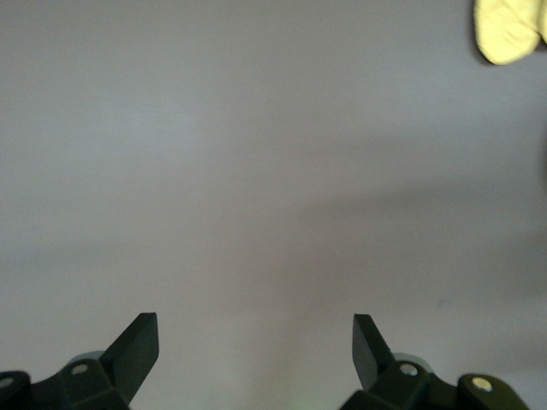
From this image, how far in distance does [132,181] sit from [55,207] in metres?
0.144

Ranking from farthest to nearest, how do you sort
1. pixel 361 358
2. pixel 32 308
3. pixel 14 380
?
pixel 32 308, pixel 361 358, pixel 14 380

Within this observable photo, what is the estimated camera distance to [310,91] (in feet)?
1.752

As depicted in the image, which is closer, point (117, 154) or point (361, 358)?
point (361, 358)

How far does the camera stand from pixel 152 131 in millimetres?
544

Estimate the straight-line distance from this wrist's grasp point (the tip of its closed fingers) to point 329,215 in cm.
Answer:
43.3

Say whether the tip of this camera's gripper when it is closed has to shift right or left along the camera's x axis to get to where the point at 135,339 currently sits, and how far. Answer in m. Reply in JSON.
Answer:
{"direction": "left", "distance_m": 0.045}

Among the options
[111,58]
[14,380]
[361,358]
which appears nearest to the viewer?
[14,380]

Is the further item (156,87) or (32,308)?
(32,308)

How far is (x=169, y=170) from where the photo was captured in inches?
22.00

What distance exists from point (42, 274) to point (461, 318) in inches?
31.08

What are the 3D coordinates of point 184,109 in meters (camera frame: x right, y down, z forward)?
(-0.150, -0.161, 0.537)

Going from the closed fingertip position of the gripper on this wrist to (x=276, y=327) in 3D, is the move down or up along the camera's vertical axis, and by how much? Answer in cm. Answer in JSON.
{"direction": "down", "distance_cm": 16.4}

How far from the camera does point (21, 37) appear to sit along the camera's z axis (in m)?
0.510

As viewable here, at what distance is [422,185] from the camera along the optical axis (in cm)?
57.2

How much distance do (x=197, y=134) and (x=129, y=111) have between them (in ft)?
0.376

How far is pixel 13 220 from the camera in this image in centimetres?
57.4

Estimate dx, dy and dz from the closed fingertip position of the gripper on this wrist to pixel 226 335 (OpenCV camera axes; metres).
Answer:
(-0.086, 0.180, 0.467)

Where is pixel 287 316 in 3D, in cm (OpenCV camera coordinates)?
(2.2, 20.4, 62.5)

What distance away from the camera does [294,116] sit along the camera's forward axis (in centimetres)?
54.2

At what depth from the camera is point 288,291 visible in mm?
613

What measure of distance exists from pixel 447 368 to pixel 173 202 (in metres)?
0.622

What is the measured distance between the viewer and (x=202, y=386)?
658mm

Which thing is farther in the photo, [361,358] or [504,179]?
[504,179]

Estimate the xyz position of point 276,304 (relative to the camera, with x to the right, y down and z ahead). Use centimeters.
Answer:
(0.1, 17.9, 61.9)

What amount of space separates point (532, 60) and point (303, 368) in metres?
0.672

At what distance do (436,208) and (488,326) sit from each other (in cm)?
26.9
